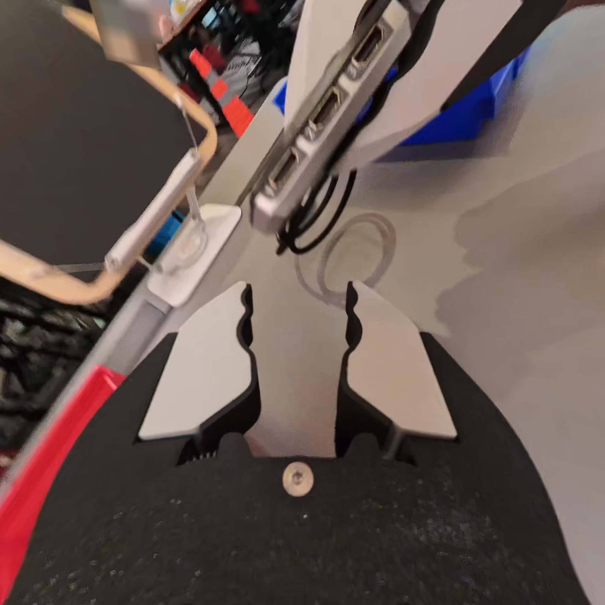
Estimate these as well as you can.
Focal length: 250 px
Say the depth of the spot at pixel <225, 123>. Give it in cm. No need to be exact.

269 cm

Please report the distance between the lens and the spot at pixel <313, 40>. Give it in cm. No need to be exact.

10 cm

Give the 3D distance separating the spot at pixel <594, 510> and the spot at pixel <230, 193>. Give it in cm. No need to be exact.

63 cm

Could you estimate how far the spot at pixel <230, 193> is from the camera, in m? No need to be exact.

0.55 m

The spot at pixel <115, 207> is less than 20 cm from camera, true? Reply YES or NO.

NO

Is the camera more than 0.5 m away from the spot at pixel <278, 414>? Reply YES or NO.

NO

